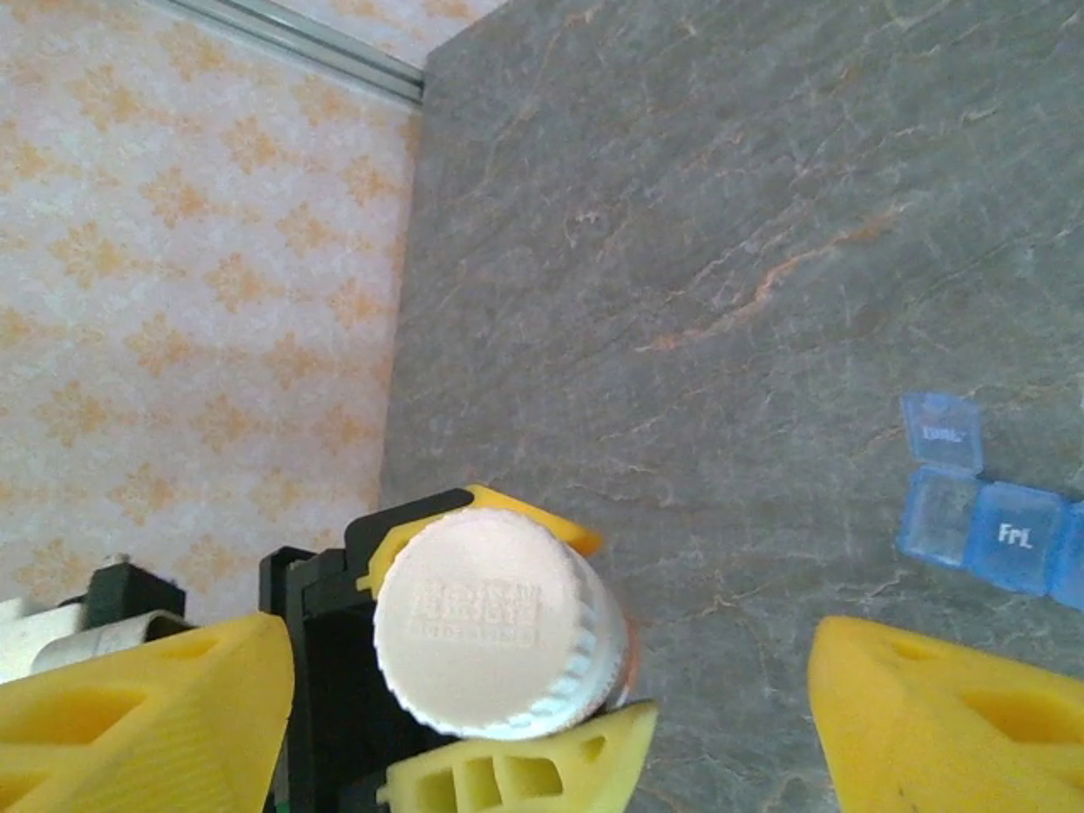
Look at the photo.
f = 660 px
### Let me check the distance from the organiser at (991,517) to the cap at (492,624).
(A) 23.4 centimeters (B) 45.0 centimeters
A

